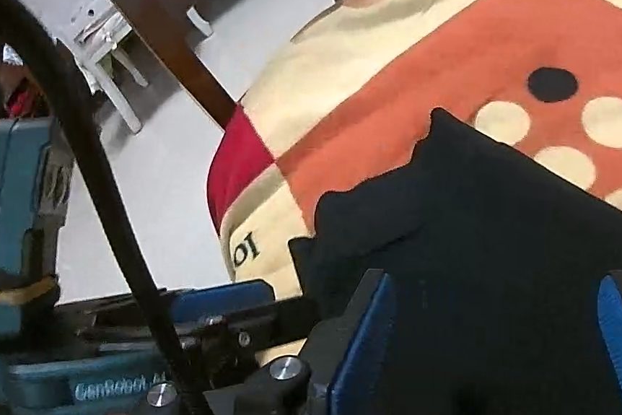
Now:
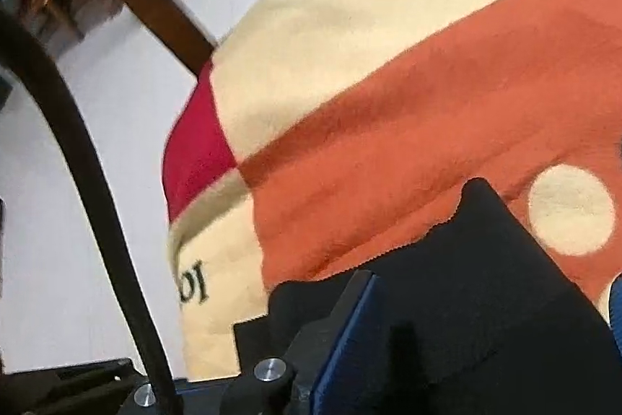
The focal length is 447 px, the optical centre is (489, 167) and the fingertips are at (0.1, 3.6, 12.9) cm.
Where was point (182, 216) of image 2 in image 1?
[233, 206]
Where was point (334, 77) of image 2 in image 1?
[337, 92]
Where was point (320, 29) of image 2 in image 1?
[322, 65]
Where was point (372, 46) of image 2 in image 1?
[360, 69]
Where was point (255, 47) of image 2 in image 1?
[277, 85]
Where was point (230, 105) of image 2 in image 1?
[264, 123]
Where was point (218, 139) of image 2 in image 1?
[258, 146]
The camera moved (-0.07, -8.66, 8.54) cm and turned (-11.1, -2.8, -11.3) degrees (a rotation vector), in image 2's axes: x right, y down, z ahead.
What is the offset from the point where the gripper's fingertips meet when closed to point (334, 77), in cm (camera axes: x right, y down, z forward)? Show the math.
In image 1: (337, 92)
Lens distortion: small
Corrected for the turn = (337, 92) rotated by (11.1, 2.8, 11.3) degrees = (380, -27)
Parallax in y = -27 - 77 = -104 px
Pixels from centre = -27 - 167 = -194 px
Depth = (focal length * move down - pixels from centre * move ahead) / parallax = (447 * (-8.66) - (-194) * 8.54) / (-104) = (-3871.02 - (-1656.76)) / (-104) = -2214.26 / (-104) = 21.3 cm
Right of the camera: about -7.8 cm
Down from the camera: about -4.5 cm
From the fingertips = (right, down, depth) - fingertips = (-7.8, -4.5, 21.3) - (0.1, 3.6, 12.9) = (-7.9, -8.1, 8.4) cm
Would the fingertips close on that exact spot? no
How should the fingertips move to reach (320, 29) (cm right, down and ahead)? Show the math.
In image 1: (322, 65)
Lens distortion: significant, but it mostly cancels in the depth
Corrected for the turn = (322, 65) rotated by (11.1, 2.8, 11.3) degrees = (368, -60)
Parallax in y = -60 - 29 = -89 px
Pixels from centre = -60 - 167 = -227 px
Depth = (focal length * move down - pixels from centre * move ahead) / parallax = (447 * (-8.66) - (-227) * 8.54) / (-89) = (-3871.02 - (-1938.58)) / (-89) = -1932.44 / (-89) = 21.7 cm
Right of the camera: about -8.9 cm
Down from the camera: about -7.4 cm
From the fingertips = (right, down, depth) - fingertips = (-8.9, -7.4, 21.7) - (0.1, 3.6, 12.9) = (-9.0, -11.0, 8.8) cm
Would the fingertips close on that exact spot? no
